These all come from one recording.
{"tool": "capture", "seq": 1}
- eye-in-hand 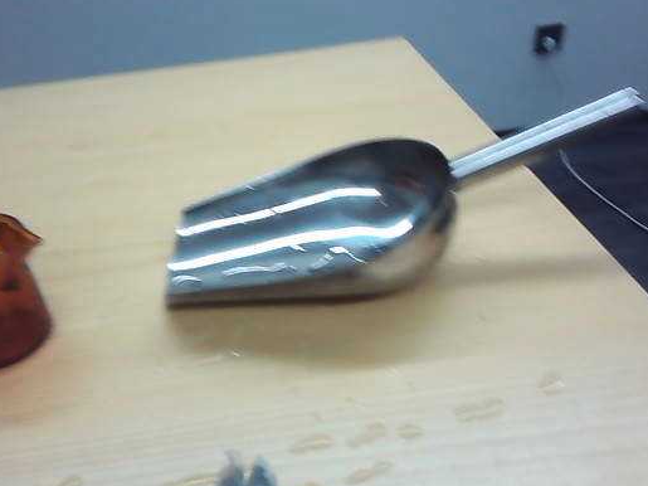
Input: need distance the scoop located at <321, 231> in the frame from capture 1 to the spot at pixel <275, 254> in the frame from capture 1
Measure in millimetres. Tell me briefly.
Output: Around 31mm.
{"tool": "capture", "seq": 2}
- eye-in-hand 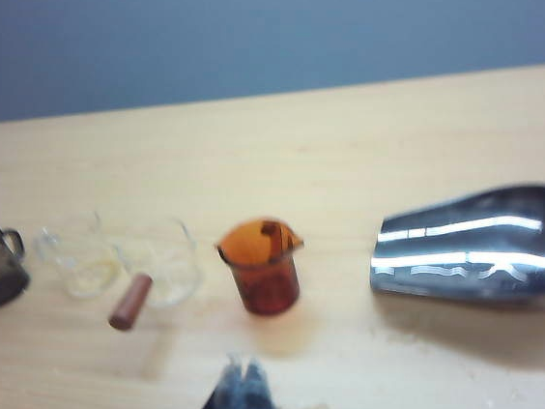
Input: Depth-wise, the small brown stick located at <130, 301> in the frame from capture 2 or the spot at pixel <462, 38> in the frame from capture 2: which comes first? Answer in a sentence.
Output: The small brown stick located at <130, 301> in the frame from capture 2 is nearer the lens.
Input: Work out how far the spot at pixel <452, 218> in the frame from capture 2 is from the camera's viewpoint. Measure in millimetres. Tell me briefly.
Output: Depth: 368mm.
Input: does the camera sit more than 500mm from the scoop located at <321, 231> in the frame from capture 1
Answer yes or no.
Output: no
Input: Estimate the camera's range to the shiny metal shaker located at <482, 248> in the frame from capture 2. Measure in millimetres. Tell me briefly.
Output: Somewhere near 347mm.
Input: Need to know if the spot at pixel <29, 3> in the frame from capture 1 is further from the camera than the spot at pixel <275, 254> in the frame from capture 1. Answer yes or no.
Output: yes
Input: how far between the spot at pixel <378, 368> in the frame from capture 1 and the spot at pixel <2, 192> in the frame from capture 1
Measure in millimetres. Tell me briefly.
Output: Roughly 341mm.
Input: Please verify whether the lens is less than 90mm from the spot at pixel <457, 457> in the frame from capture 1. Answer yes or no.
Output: no
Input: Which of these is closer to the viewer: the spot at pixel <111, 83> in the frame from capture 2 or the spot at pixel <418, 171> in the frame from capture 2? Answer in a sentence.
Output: That would be the spot at pixel <418, 171> in the frame from capture 2.
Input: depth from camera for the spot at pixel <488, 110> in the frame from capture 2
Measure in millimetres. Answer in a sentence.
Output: It's roughly 557mm from the lens.
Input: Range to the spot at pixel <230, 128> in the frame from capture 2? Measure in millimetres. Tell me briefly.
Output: 665mm or so.
